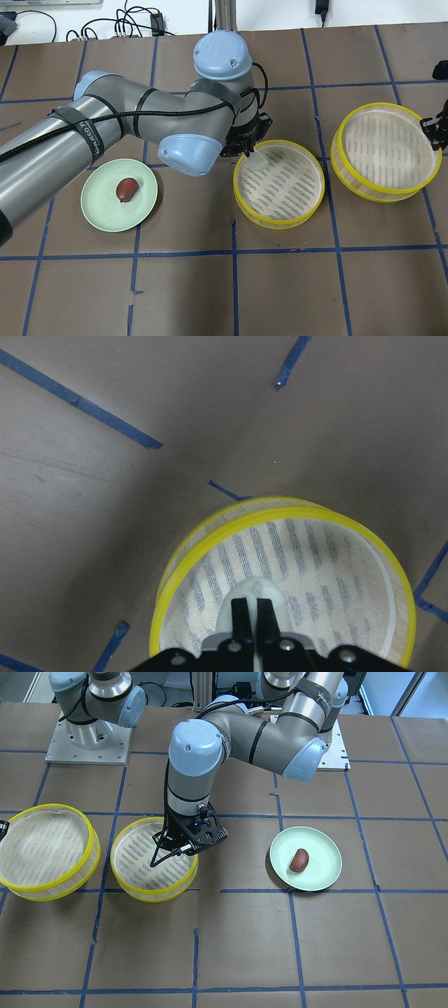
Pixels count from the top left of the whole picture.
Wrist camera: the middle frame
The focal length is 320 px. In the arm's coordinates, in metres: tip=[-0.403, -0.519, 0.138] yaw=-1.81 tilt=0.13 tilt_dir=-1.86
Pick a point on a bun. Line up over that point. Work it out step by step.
Bun: at (257, 588)
Where the gripper would land: (229, 571)
Offset right in the image ≈ 0.005 m
Offset up in the image ≈ 0.013 m (measured parallel to the ground, though from here the point appears below the landing spot)
Image right, in the arm's axes = (cos(yaw), sin(yaw)) = (cos(-1.81), sin(-1.81)) = (-0.237, -0.972)
Image up, in the arm's axes = (-sin(yaw), cos(yaw)) = (0.972, -0.237)
Move = offset right × image right + offset up × image up = 0.005 × (-0.237, -0.972) + 0.013 × (0.972, -0.237) = (0.011, -0.008) m
Target = tip + move = (-0.403, -0.519) + (0.011, -0.008) = (-0.392, -0.527) m
Distance to move = √(0.011² + (-0.008)²) = 0.014 m
Lined up before the move (within 0.02 m)? 0.014 < 0.02, so yes
